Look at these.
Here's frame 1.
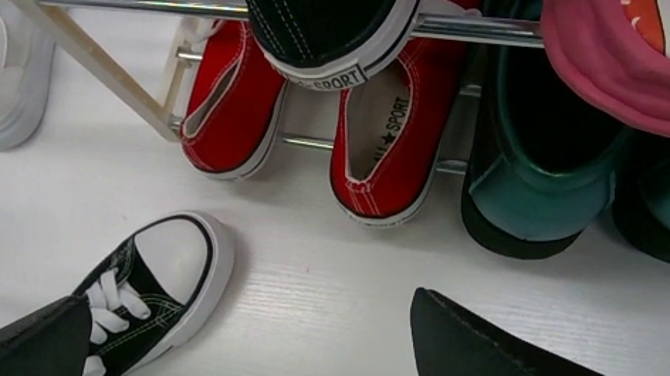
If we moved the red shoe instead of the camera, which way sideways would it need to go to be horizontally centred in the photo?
Right.
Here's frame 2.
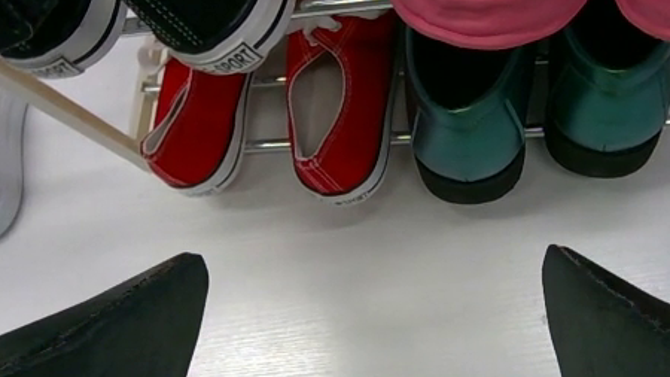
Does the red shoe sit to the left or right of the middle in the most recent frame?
Left.
